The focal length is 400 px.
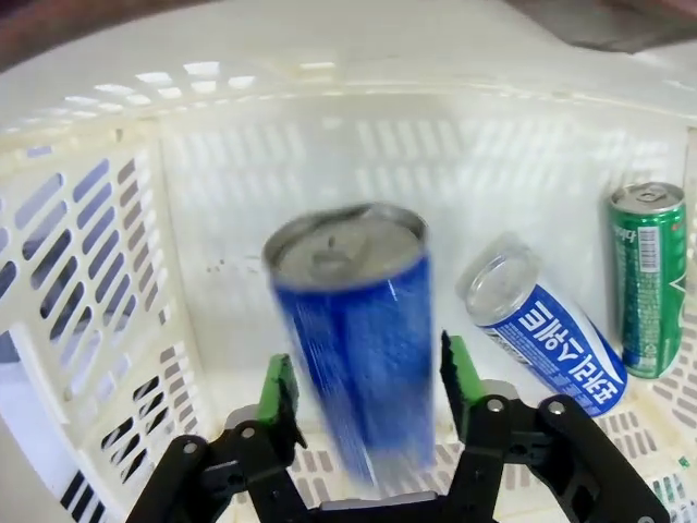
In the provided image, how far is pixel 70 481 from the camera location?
0.376 feet

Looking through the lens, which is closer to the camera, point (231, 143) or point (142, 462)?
point (142, 462)

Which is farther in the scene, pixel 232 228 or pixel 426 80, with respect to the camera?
pixel 232 228

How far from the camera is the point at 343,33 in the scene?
18.8 cm

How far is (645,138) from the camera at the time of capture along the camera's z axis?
0.201m

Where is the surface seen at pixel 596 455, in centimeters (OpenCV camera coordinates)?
(6.1, 4.7, 7.7)

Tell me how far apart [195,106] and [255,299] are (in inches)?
4.89

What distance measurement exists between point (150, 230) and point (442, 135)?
176mm

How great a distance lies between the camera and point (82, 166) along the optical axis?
0.143 metres

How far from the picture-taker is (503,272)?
0.226m

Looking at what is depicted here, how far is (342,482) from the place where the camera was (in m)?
0.243

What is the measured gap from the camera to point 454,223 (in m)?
0.227

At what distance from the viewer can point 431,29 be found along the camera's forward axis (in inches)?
7.32

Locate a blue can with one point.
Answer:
[354,316]

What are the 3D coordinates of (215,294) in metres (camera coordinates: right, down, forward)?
(-0.087, 0.017, 0.246)

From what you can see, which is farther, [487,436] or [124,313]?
[124,313]

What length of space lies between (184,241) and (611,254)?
0.930 ft

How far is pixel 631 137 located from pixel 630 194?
38 millimetres
